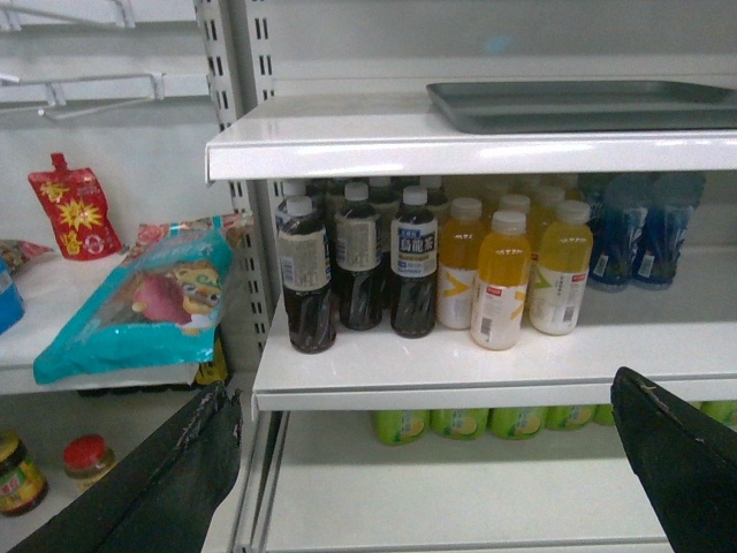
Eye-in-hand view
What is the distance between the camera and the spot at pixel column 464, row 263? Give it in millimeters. ~623 mm.
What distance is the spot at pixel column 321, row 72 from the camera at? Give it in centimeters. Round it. ~72 cm.
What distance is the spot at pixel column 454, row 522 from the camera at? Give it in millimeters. ~699 mm.
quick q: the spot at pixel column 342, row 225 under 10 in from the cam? No.
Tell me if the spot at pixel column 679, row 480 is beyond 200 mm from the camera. No.
